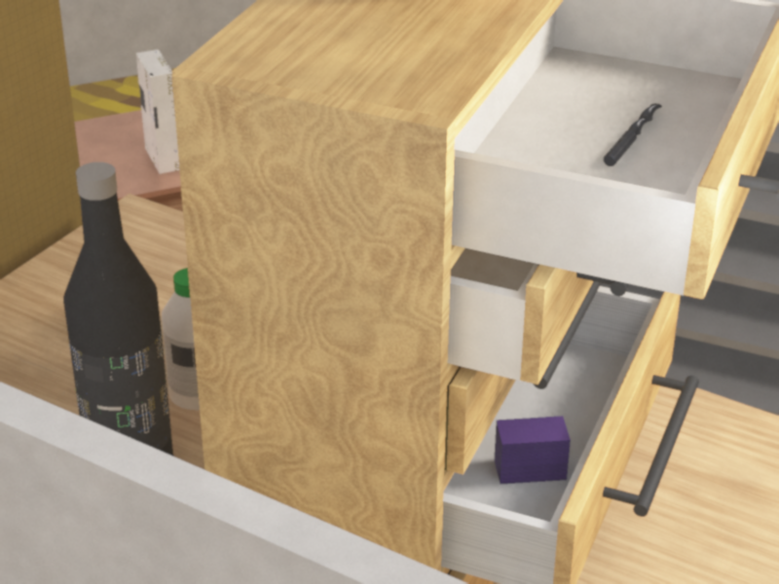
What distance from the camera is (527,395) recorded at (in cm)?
125.5

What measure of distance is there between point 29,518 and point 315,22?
448 millimetres

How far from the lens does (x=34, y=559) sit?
26.43 inches

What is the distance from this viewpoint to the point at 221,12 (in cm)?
391.3

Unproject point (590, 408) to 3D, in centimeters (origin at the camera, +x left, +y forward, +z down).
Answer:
(-16.4, 124.2, 9.5)

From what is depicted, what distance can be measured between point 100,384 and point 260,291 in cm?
30.1

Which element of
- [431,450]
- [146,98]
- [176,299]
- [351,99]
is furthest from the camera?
[146,98]

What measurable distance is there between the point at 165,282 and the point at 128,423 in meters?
0.343

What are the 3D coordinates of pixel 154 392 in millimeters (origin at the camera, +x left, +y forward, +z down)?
(196, 1266, 84)

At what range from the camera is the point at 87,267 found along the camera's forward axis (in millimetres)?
1200

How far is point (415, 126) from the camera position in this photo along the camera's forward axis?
2.884 ft

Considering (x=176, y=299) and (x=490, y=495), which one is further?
(x=176, y=299)

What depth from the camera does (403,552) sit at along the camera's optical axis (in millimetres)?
1070

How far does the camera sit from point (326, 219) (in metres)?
0.940

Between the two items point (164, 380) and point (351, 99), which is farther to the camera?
point (164, 380)

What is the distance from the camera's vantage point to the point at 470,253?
109.7 cm

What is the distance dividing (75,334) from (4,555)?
1.815ft

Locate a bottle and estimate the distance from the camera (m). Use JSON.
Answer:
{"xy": [115, 322], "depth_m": 1.207}
